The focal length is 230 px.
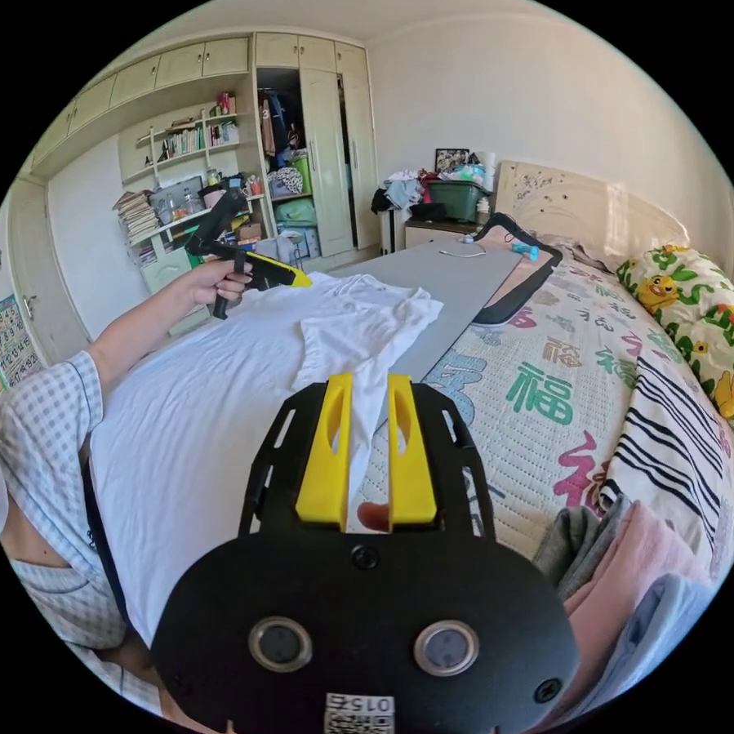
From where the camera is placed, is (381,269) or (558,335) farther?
(381,269)

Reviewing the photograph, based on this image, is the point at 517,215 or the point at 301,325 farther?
the point at 517,215

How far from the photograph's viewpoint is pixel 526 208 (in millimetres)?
1448

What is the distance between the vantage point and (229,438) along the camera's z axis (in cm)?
25.6

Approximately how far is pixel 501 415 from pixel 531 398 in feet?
0.219

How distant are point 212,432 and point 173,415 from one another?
0.343 feet

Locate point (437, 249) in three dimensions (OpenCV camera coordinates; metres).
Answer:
(0.345, -0.582, 1.028)

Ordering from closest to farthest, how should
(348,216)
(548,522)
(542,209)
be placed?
(548,522)
(542,209)
(348,216)

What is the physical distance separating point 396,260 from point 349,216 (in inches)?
89.13

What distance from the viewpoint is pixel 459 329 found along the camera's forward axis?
16.84 inches

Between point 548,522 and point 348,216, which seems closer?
point 548,522

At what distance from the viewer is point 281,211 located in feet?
6.900

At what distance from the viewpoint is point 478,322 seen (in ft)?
1.470

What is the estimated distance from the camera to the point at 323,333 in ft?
1.418

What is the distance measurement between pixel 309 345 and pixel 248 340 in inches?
5.83

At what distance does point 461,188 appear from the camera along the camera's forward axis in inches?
60.76

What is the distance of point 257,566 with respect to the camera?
0.037 m

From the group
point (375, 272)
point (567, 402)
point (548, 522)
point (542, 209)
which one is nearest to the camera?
point (548, 522)

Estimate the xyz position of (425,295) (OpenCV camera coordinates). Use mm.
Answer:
(132, -161, 497)

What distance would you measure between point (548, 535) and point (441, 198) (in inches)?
93.34

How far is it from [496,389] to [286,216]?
273.6 centimetres

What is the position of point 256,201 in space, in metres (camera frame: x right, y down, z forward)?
(-1.123, -1.719, 1.866)

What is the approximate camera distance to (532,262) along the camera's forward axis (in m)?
0.918
